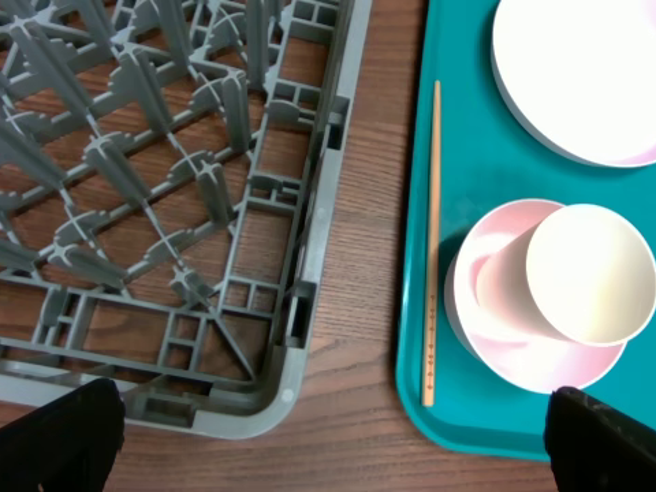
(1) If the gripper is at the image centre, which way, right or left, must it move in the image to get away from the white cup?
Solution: left
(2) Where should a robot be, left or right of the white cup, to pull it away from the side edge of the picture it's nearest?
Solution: left
